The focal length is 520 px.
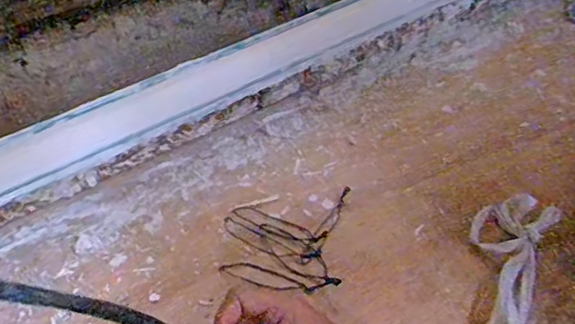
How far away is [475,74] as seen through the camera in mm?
796

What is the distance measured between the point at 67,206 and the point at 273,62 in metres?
0.333

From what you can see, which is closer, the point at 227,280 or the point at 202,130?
the point at 227,280

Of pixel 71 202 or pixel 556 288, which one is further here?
pixel 71 202

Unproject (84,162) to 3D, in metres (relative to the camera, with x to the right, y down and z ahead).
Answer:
(-0.239, 0.000, 0.608)

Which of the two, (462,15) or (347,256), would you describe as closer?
(347,256)

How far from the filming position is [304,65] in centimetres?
72.4

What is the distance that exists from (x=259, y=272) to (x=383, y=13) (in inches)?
18.59

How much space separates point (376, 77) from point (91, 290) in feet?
1.577

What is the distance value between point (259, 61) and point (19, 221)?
0.368 meters

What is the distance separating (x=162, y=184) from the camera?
0.634 metres

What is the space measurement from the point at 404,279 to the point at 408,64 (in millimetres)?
378

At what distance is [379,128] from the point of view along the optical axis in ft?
2.312

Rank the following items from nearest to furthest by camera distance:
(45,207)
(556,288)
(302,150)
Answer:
(556,288) → (45,207) → (302,150)

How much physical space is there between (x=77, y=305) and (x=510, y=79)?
0.679 meters

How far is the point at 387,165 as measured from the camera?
648 millimetres

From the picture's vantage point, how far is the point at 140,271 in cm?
54.9

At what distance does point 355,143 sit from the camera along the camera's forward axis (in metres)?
0.676

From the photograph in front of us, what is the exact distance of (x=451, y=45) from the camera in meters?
0.842

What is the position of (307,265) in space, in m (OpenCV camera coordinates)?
(0.021, 0.108, 0.543)

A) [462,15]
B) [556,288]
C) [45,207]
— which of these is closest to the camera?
[556,288]

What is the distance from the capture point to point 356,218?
58.5 centimetres

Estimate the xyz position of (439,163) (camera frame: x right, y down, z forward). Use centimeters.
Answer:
(19.2, 0.1, 66.1)
